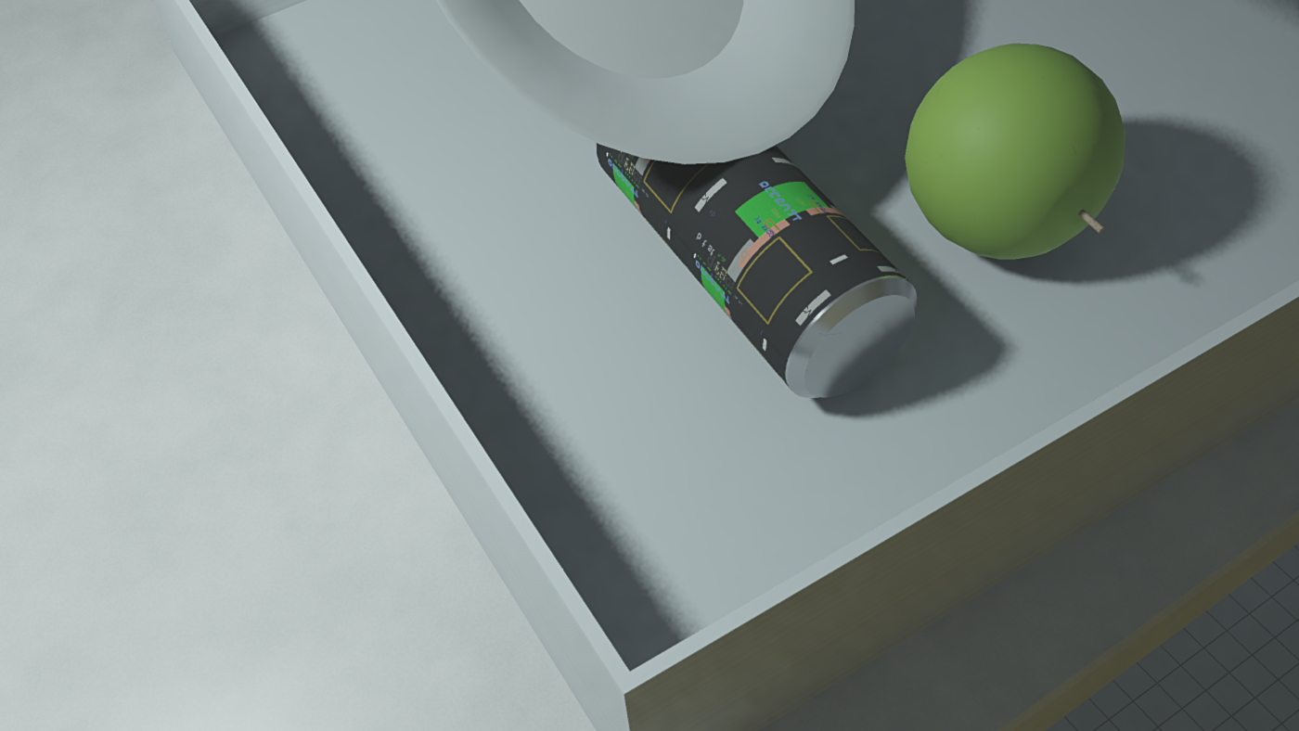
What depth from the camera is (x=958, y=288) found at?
0.516m

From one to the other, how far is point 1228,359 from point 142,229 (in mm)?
402

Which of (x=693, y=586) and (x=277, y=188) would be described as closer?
(x=693, y=586)

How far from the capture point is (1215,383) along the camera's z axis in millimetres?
428

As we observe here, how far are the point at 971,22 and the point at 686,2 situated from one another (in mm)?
154

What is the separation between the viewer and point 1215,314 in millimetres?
503

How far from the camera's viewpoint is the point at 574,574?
45.3 centimetres

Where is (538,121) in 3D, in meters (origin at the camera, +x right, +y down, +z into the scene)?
(-0.046, -0.100, 0.582)

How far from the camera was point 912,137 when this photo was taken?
0.498 meters

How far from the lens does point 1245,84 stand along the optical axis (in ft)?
1.880

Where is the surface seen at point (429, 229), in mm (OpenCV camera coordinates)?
(-85, -53, 548)

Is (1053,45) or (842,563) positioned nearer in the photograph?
(842,563)

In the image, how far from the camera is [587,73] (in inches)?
18.96

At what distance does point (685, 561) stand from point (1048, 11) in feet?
1.011

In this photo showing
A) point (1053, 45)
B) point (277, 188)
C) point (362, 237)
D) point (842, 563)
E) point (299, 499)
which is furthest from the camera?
point (1053, 45)

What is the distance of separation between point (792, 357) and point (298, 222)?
0.184 m

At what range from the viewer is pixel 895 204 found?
1.782 feet
